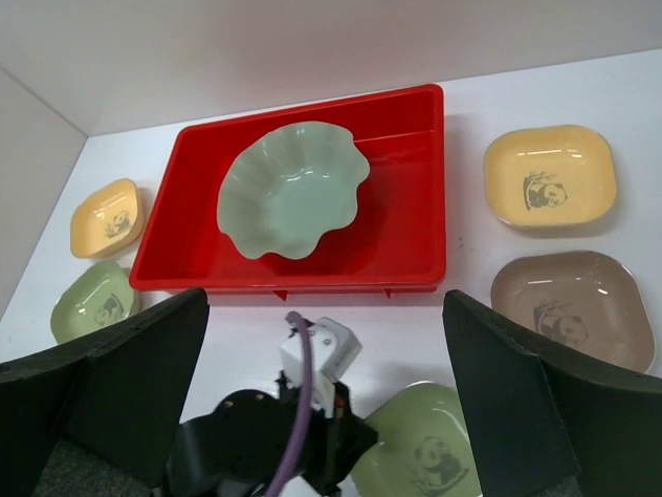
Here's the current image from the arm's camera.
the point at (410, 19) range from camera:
564 millimeters.
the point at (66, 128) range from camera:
883 millimeters.
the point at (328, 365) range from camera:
327 millimeters.
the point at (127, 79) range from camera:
744 millimeters.
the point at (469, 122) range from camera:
602 millimeters.
